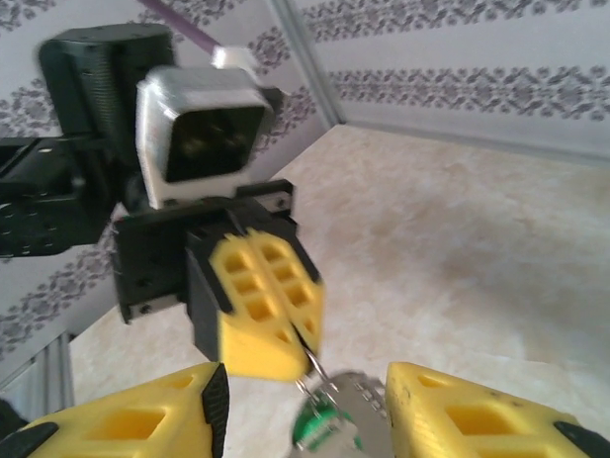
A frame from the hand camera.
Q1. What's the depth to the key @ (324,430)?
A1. It's about 15.1 cm away.

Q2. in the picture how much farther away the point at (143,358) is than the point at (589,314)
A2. That's about 23.5 cm.

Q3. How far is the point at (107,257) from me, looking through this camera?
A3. Roughly 75.0 cm.

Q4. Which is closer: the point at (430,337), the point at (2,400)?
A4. I'd say the point at (430,337).

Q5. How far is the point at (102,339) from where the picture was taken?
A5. 67.2 cm.

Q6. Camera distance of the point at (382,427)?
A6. It's roughly 16.2 cm from the lens.

